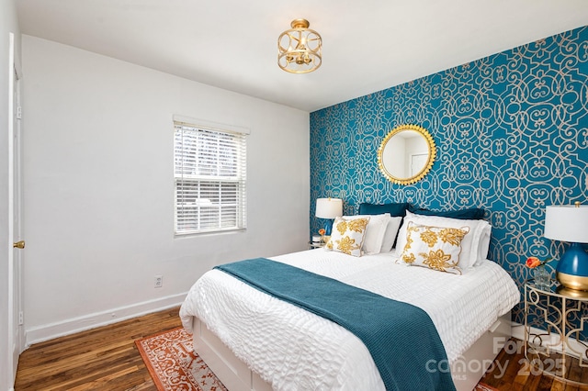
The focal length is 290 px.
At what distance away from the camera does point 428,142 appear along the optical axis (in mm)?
3102

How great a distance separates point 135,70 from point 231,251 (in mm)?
2245

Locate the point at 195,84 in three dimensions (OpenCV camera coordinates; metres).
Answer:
(-1.12, -1.26, 3.31)

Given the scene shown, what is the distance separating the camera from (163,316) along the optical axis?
9.69 ft

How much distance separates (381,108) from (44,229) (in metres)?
3.61

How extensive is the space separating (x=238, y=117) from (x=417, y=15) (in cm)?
227

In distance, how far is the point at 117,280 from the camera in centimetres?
283

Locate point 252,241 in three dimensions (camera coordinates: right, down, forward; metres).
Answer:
(-0.55, 0.61, 3.84)

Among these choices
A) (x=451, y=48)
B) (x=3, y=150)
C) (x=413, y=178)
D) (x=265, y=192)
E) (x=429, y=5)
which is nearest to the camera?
(x=3, y=150)

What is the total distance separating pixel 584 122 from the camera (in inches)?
87.2

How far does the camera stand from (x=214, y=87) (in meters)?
3.46

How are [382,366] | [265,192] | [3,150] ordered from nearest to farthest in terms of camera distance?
[382,366] → [3,150] → [265,192]

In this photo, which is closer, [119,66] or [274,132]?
[119,66]

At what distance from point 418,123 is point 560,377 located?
2.42 meters

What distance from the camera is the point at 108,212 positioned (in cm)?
276

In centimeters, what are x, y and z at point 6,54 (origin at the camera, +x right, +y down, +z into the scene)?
(-156, -76, 158)

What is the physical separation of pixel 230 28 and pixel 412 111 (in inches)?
82.7

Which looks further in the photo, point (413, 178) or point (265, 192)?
point (265, 192)

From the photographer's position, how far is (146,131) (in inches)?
117

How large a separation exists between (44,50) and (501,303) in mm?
4175

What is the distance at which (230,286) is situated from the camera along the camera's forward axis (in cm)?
197

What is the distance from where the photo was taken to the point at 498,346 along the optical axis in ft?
7.57

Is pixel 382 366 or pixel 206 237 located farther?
pixel 206 237
